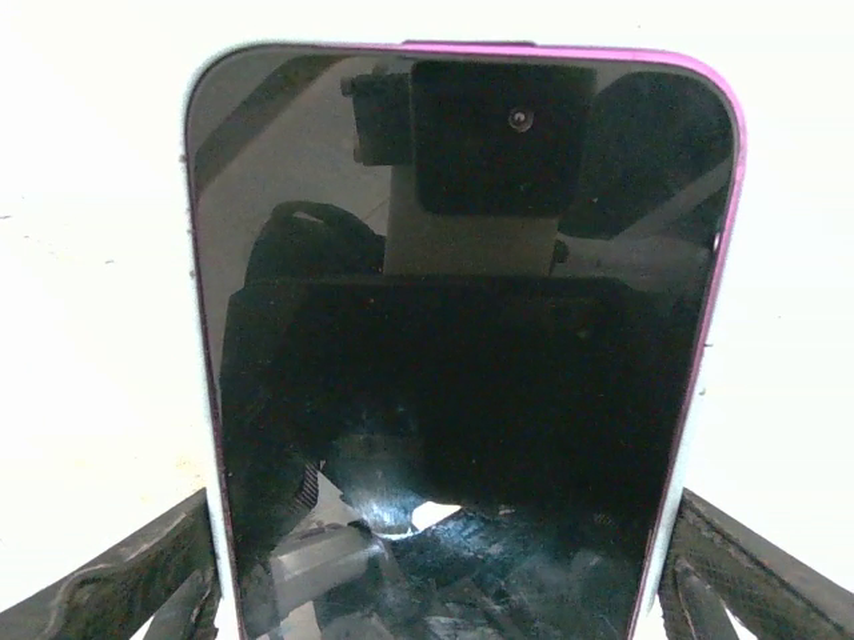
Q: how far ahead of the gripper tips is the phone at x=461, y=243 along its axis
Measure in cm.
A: About 0.5 cm.
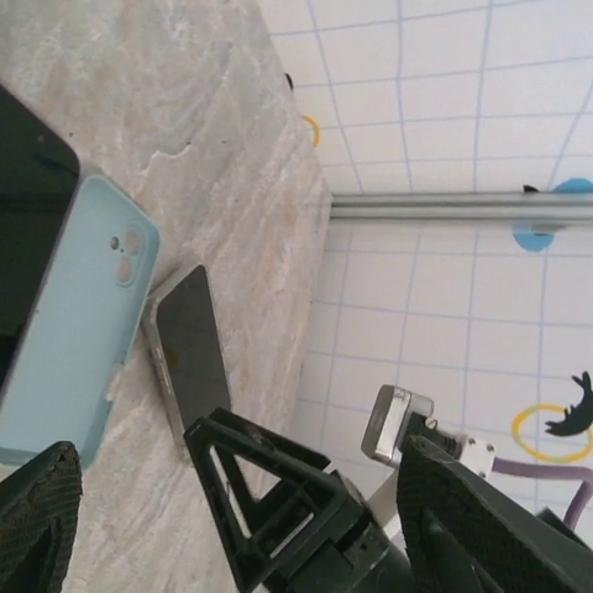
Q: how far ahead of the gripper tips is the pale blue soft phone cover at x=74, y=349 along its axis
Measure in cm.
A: About 14.7 cm.
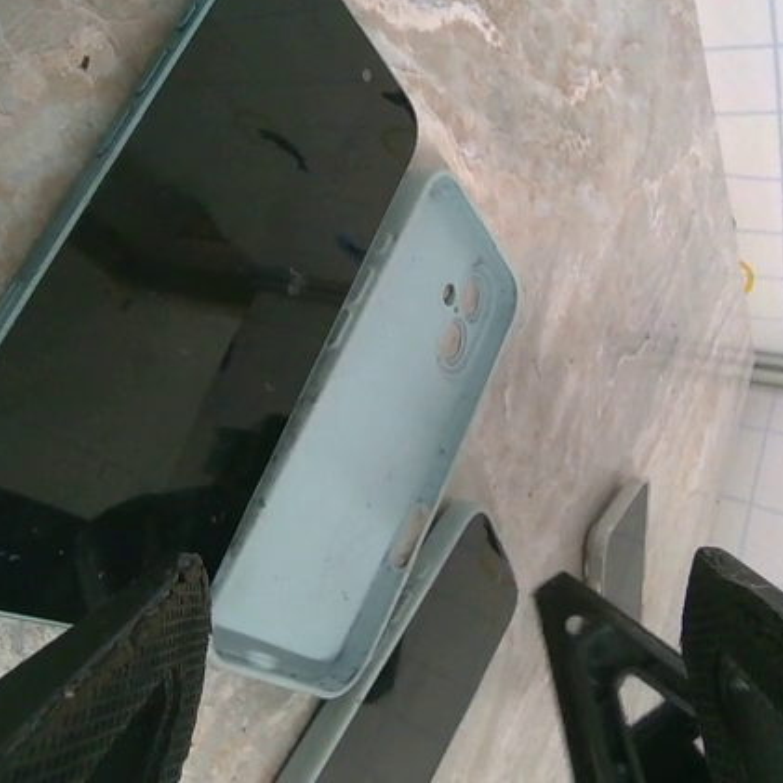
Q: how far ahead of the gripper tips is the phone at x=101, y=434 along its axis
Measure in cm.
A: About 4.3 cm.
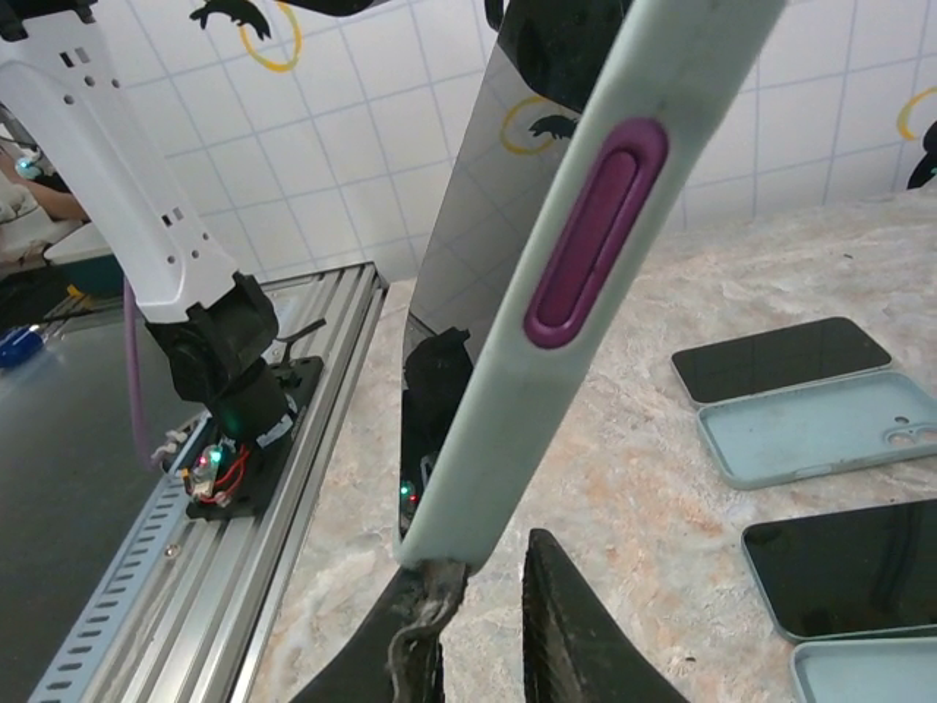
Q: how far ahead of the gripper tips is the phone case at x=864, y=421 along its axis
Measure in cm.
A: About 26.1 cm.
